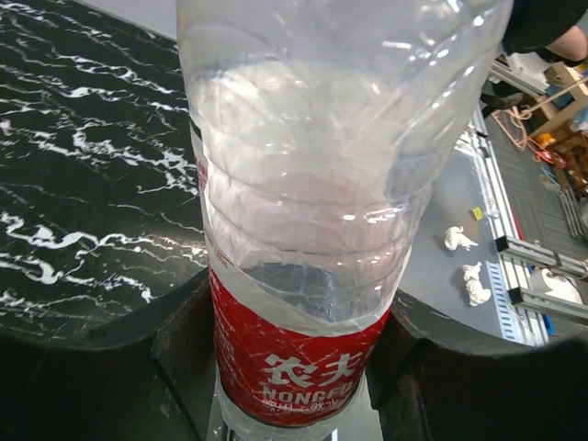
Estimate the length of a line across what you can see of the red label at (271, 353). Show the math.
Actual size ~ 4.3 cm
Edge pixels: (215, 340), (360, 375)
Size in the image = sqrt((360 - 215)**2 + (375 - 340)**2) = 149 px
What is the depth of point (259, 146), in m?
0.070
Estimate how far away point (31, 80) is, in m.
0.470
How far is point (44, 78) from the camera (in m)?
0.479
